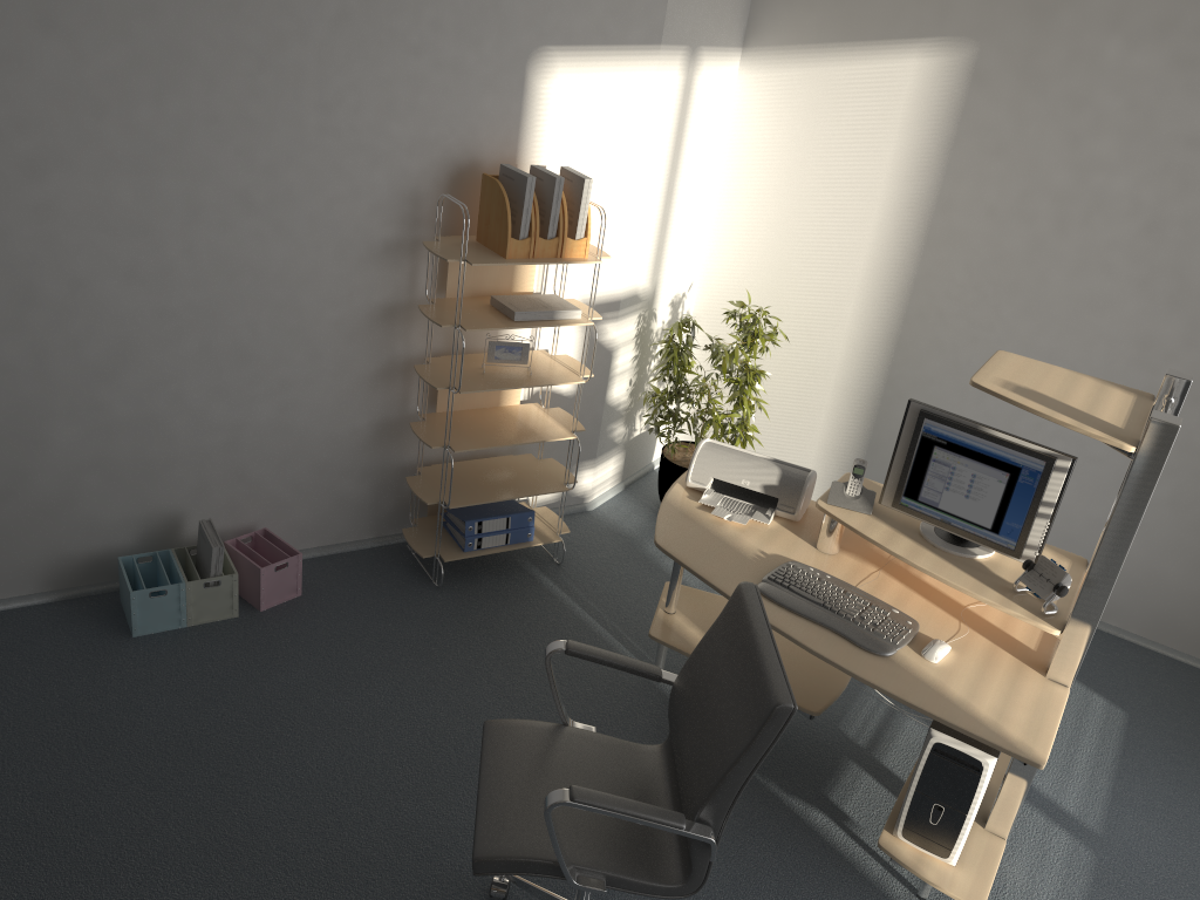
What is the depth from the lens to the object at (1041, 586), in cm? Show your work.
Edge pixels: (1023, 562), (1070, 588)
Physical span across the line of sight ≈ 15.8 cm
Apparent span = √((1070 - 1023)² + (588 - 562)²) = 54 px
Focal length ≈ 1040 px
Distance = focal length · physical span / apparent span = 1040 · 15.8 / 54 = 304.3 cm
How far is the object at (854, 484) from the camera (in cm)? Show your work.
Edge pixels: (856, 458), (857, 512)
Physical span across the line of sight ≈ 18.0 cm
Apparent span = √((857 - 856)² + (512 - 458)²) = 54 px
Distance = focal length · physical span / apparent span = 1040 · 18.0 / 54 = 346.7 cm
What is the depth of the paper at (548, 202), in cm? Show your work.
Edge pixels: (539, 164), (551, 239)
Physical span across the line of sight ≈ 28.8 cm
Apparent span = √((551 - 539)² + (239 - 164)²) = 76 px
Distance = focal length · physical span / apparent span = 1040 · 28.8 / 76 = 394.1 cm
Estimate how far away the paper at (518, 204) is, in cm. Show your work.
Edge pixels: (519, 169), (511, 237)
Physical span across the line of sight ≈ 25.6 cm
Apparent span = √((519 - 511)² + (237 - 169)²) = 68 px
Distance = focal length · physical span / apparent span = 1040 · 25.6 / 68 = 391.5 cm
